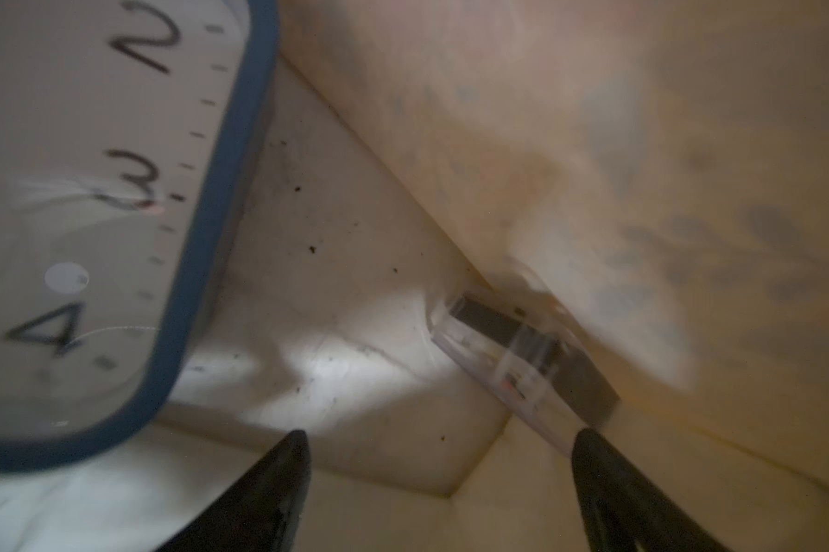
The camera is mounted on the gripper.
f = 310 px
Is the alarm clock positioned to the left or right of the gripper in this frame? Easy: left.
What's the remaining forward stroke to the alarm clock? That'd be 0.008 meters.
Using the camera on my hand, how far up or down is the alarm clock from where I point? It's 0.091 meters up.
